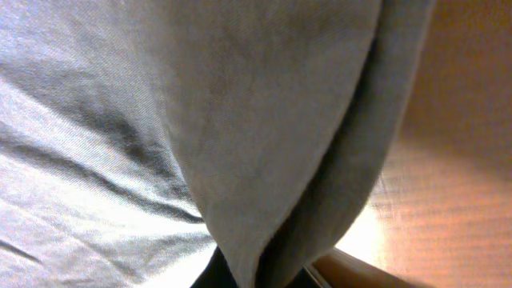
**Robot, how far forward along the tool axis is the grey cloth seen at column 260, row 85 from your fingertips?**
13mm.

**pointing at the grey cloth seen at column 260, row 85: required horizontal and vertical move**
2mm right, 53mm up.

